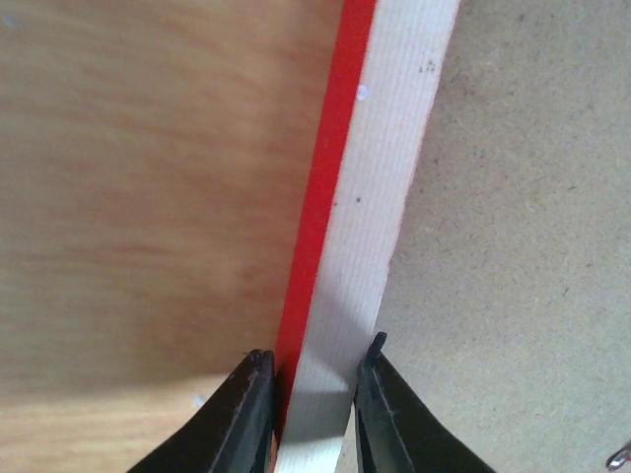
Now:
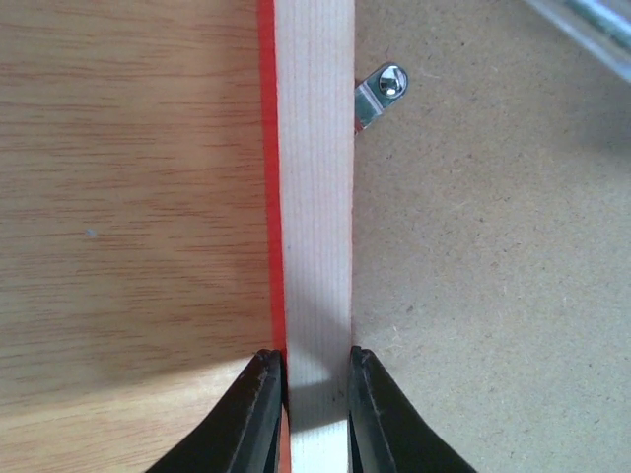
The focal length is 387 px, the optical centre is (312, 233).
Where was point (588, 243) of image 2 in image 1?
out of view
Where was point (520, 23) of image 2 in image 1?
out of view
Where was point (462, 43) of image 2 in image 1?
out of view
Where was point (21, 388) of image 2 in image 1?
[85, 83]
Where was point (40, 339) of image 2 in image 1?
[123, 22]
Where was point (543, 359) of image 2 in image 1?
out of view
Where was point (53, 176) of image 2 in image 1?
out of view
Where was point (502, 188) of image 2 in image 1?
out of view
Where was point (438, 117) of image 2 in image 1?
out of view
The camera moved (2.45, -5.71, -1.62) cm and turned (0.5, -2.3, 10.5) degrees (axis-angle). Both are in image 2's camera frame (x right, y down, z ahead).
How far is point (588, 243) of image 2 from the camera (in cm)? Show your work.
Match in image 1: out of view, so can't triangulate
Estimated depth ≈ 11.8 cm
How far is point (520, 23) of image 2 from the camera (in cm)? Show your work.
Match in image 1: out of view, so can't triangulate
Estimated depth ≈ 9.6 cm
